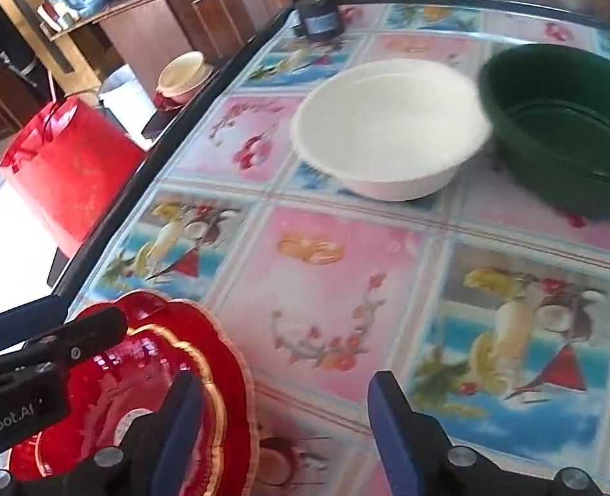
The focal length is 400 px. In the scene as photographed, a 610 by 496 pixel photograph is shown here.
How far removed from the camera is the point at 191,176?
0.384 meters

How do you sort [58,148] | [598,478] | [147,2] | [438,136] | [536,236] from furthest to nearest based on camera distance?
[147,2] → [58,148] → [438,136] → [536,236] → [598,478]

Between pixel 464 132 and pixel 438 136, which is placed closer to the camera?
pixel 464 132

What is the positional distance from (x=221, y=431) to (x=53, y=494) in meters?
0.148

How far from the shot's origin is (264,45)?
52.0 cm

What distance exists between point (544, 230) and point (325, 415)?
194 millimetres

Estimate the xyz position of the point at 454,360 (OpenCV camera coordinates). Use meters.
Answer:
(0.089, 0.065, 0.218)

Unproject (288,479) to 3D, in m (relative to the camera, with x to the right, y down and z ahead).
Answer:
(-0.008, 0.132, 0.203)

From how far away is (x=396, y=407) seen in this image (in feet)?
0.314

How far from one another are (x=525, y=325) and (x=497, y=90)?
184 mm

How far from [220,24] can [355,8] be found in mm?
995

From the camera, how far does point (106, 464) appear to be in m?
0.067

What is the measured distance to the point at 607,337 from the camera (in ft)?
0.631

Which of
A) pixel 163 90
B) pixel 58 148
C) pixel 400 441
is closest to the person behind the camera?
pixel 400 441

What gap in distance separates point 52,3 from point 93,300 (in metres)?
1.789

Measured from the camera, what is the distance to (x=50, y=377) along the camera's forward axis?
97 millimetres

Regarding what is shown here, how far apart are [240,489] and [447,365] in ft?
0.442

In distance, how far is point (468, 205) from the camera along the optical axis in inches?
10.88

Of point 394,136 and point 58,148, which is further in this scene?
point 58,148

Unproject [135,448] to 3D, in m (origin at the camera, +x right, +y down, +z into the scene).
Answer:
(-0.038, 0.045, 0.077)

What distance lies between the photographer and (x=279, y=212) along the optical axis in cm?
32.0

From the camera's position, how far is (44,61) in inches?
68.97

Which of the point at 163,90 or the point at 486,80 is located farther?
the point at 163,90
